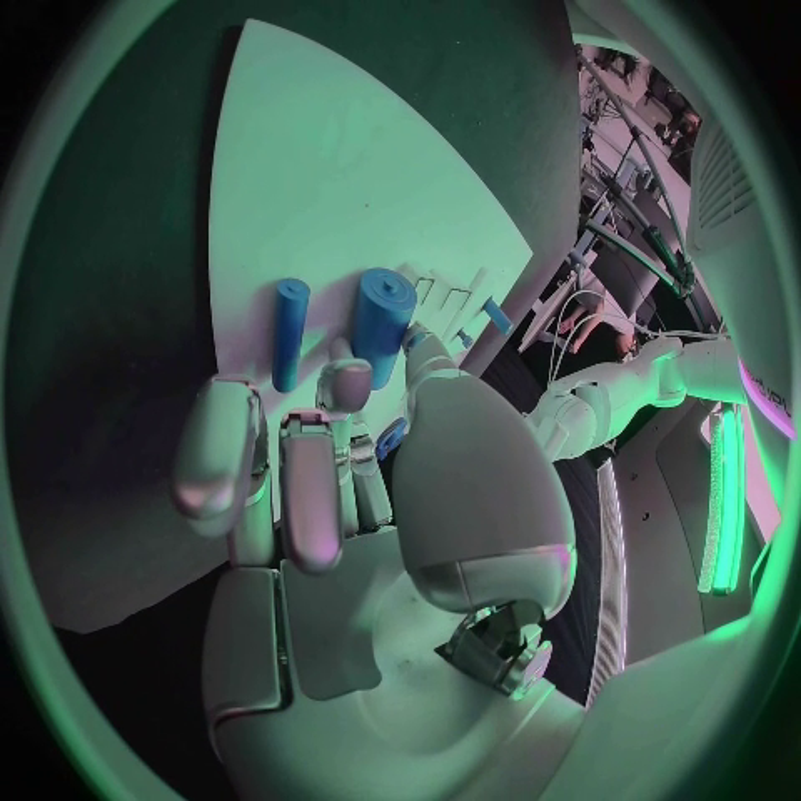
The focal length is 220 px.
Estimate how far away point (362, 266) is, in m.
0.110
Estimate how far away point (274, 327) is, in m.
0.090
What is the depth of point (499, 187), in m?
0.134
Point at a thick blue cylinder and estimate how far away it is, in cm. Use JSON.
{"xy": [379, 326], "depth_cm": 11.2}
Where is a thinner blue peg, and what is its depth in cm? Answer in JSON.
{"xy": [292, 331], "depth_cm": 8.9}
